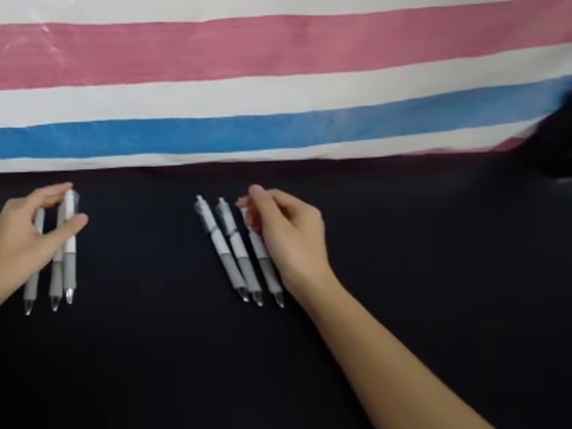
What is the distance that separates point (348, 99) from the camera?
1.541 ft

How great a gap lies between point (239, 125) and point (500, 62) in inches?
10.55

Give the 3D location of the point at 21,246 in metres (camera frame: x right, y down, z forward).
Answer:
(-0.211, 0.050, 0.352)

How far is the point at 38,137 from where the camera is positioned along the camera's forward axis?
370mm

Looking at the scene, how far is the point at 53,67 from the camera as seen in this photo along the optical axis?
0.301 meters

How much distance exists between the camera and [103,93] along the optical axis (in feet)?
1.121

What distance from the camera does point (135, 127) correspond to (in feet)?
1.304

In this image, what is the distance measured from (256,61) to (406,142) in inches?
11.26

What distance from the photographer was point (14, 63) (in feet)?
0.923

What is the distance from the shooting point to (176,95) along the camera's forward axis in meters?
0.374

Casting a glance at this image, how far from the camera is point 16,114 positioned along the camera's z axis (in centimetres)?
32.6

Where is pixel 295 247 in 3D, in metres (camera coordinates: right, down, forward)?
(0.005, 0.035, 0.439)

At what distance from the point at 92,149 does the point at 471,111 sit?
0.428 meters

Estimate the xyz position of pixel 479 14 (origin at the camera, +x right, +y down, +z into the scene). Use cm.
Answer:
(16.2, -22.2, 42.5)

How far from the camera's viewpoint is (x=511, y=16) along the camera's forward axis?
447mm

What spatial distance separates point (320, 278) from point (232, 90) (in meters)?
0.215

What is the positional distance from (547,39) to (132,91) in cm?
40.5
